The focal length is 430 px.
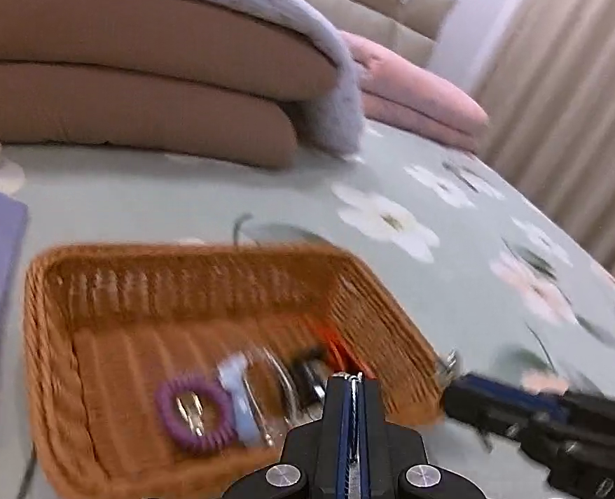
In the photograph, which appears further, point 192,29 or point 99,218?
point 192,29

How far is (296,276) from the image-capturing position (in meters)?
0.39

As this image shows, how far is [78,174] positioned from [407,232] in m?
0.49

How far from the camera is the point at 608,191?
5.139 feet

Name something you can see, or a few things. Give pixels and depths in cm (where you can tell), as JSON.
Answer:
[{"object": "purple coil band", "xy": [171, 399]}, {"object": "brown wicker basket", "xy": [59, 344], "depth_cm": 24.1}]

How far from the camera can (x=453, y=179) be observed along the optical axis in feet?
3.77

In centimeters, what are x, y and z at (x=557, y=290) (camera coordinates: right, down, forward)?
(50.8, 7.9, 77.7)

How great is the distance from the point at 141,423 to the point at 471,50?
2.57m

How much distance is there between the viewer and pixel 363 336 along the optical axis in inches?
14.78

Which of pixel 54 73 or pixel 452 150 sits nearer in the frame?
pixel 54 73

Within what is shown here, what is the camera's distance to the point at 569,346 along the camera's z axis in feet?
1.95

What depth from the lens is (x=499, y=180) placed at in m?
1.44

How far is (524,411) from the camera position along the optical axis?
0.16 m

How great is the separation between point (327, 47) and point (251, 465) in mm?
615

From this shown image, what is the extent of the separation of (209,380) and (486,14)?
2.55 metres

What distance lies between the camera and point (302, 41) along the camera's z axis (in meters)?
0.61

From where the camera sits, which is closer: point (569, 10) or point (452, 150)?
point (452, 150)

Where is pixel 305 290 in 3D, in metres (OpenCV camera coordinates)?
(-0.002, 0.037, 0.398)
